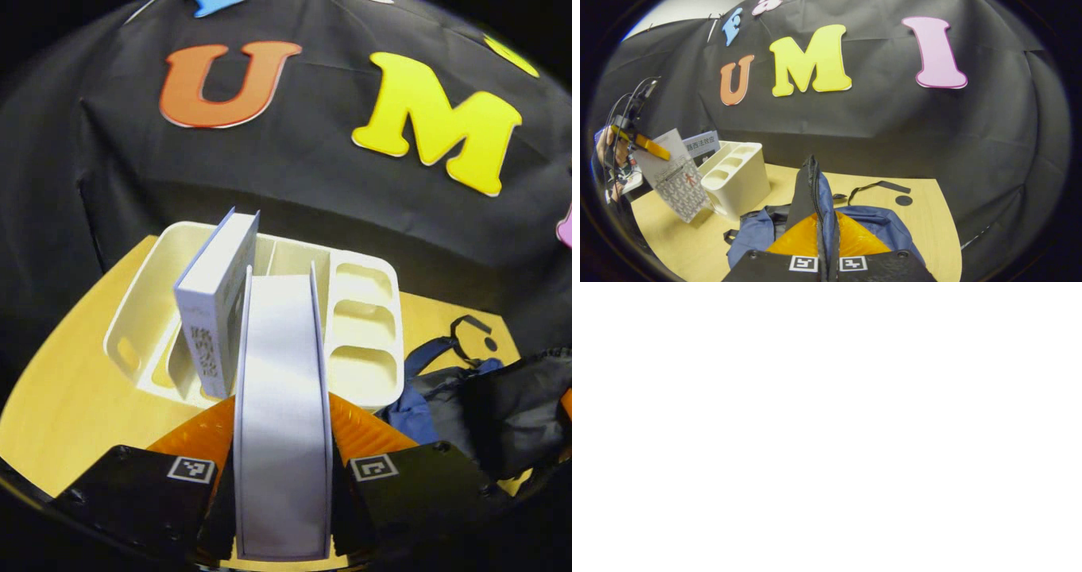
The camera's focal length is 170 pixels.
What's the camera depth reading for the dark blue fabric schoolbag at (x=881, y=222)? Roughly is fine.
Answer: about 0.31 meters
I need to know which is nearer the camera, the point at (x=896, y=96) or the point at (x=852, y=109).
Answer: the point at (x=896, y=96)
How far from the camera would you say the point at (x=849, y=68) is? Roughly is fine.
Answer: about 0.51 meters
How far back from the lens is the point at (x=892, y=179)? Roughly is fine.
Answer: about 0.58 meters
